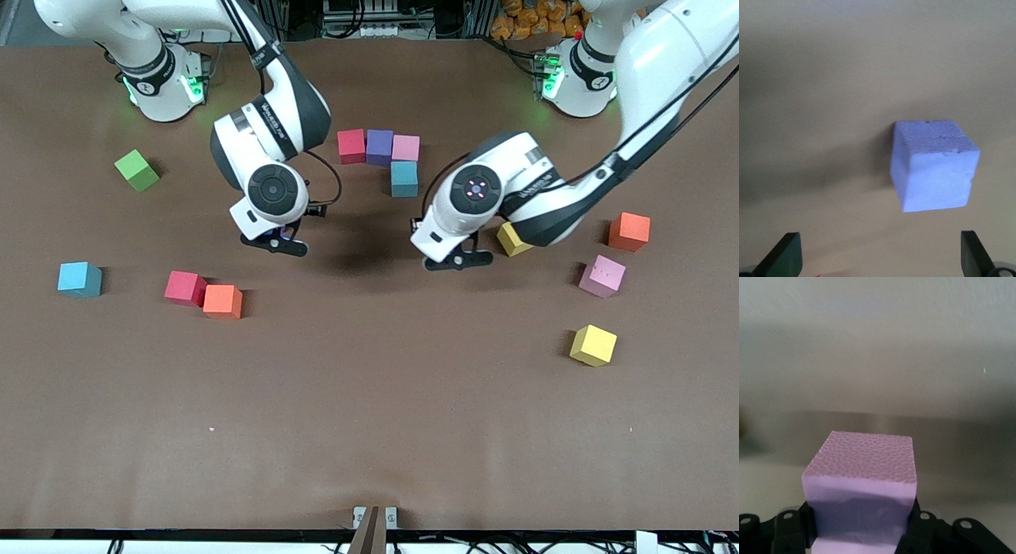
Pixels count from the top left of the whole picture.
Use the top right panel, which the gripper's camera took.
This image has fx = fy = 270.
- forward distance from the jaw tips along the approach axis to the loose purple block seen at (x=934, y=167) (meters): 0.054
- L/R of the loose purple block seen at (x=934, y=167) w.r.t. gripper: right
